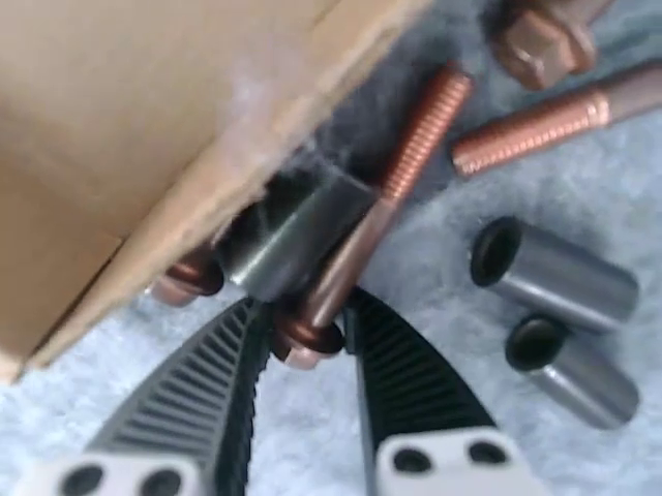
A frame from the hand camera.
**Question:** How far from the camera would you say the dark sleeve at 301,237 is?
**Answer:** 9.3 cm.

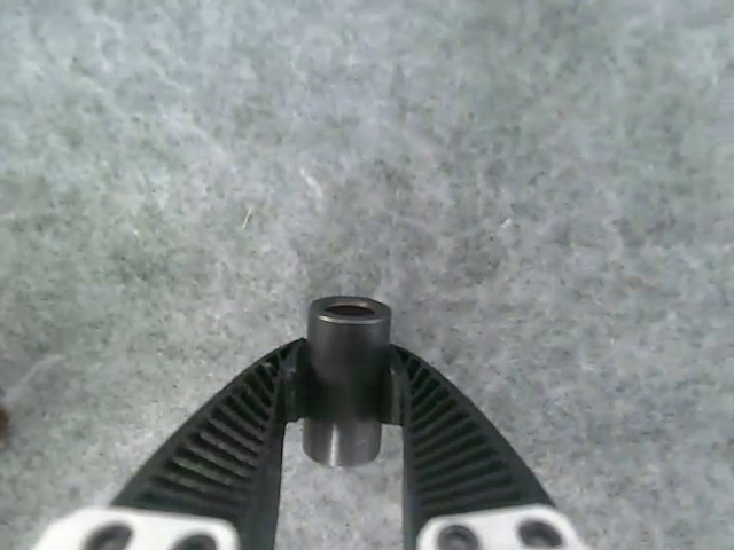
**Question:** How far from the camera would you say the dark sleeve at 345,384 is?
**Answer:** 11.3 cm.

